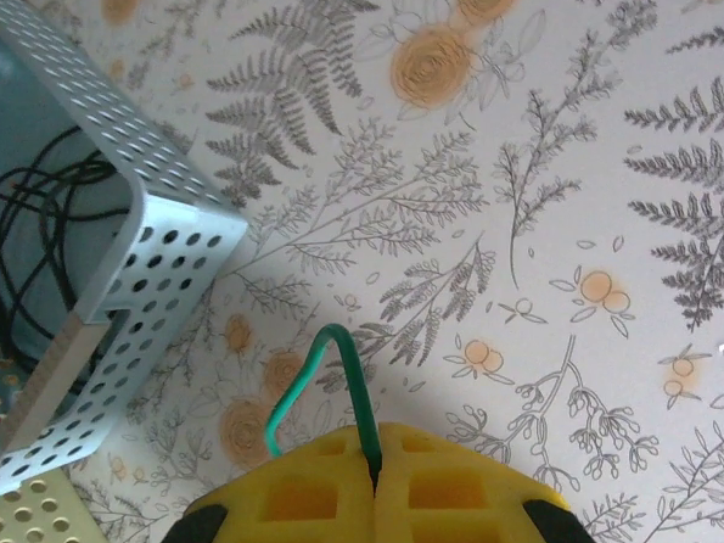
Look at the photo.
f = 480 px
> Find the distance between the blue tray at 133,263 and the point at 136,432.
0.150 metres.
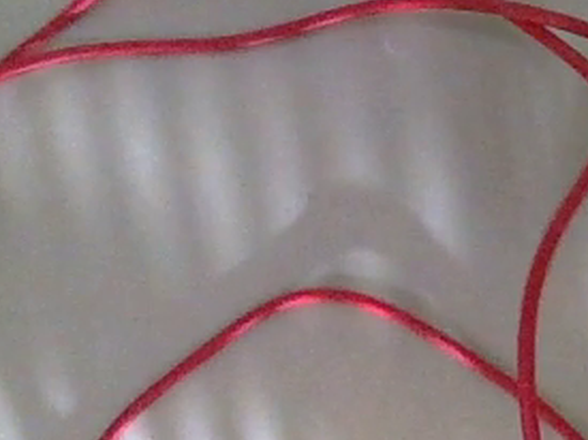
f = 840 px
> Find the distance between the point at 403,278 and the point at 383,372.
0.021 metres.
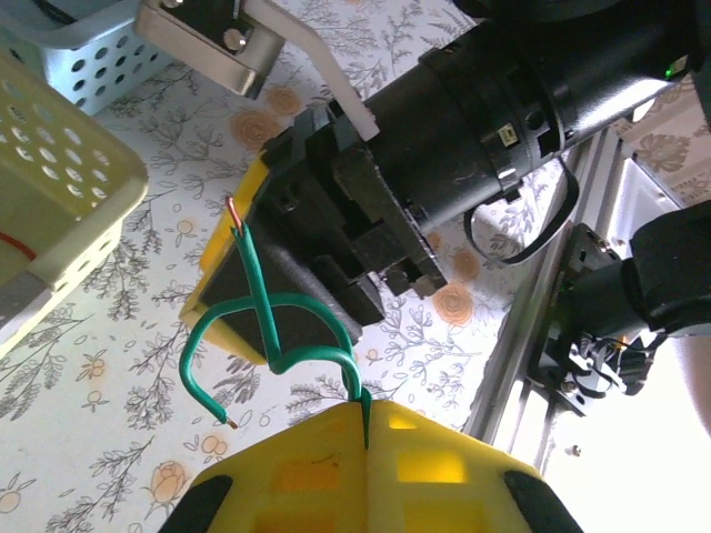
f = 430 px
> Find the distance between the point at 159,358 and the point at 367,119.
0.181 metres.
